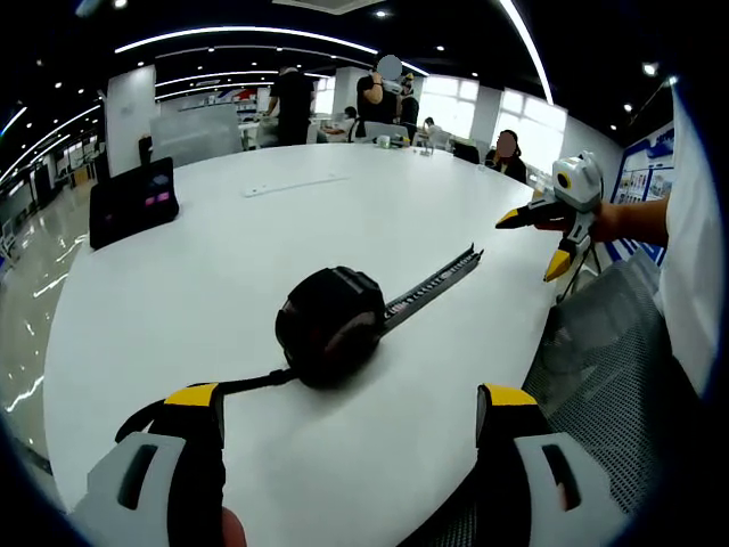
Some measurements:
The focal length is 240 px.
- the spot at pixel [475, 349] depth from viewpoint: 9.3 in.
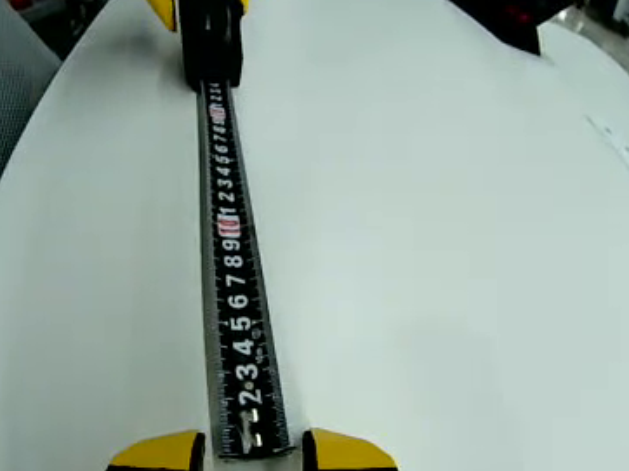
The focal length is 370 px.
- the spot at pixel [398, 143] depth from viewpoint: 9.5 in.
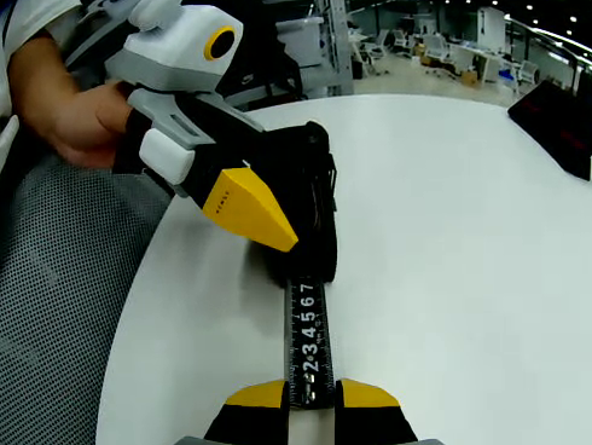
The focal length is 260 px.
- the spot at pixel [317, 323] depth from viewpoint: 5.5 in.
